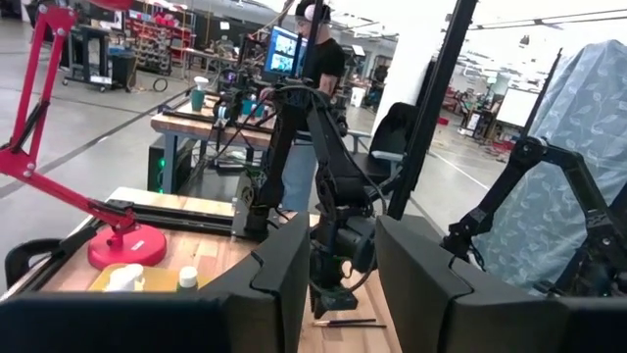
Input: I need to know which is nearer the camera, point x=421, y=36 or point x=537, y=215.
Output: Point x=537, y=215.
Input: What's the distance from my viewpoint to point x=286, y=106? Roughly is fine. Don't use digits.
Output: Sixty-six centimetres.
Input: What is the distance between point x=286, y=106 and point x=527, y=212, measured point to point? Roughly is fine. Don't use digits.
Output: Two hundred eighteen centimetres.
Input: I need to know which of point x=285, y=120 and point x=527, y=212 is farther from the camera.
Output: Point x=527, y=212.
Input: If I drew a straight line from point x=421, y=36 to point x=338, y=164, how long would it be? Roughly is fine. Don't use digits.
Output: Four hundred twenty-two centimetres.
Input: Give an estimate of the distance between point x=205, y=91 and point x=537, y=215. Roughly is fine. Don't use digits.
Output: Two hundred thirty-seven centimetres.
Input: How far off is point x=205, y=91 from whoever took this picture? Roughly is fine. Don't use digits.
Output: Two hundred nine centimetres.
